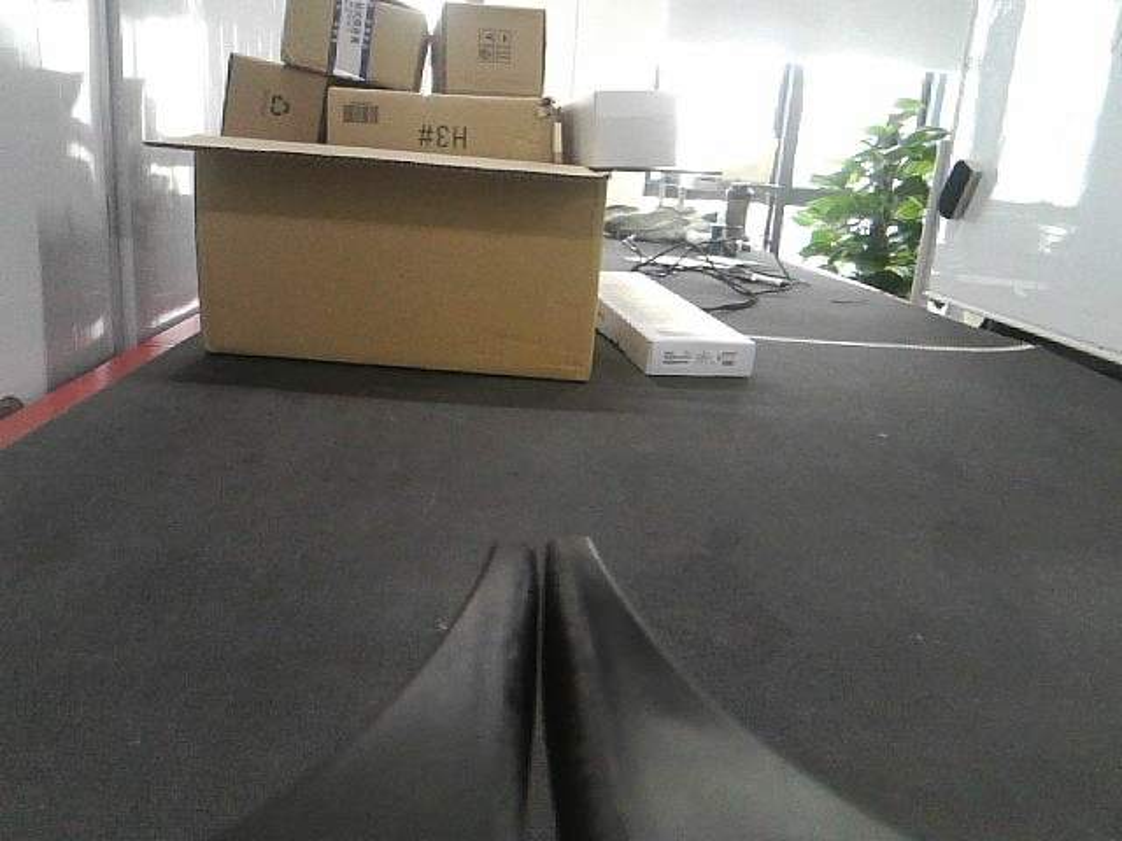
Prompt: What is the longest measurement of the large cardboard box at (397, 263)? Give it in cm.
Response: around 44.3 cm

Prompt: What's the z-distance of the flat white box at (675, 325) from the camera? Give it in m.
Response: Approximately 1.144 m.

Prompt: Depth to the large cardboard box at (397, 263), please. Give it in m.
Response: Roughly 0.960 m from the viewpoint.

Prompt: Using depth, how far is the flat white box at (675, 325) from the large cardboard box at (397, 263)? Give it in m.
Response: It's about 0.388 m.

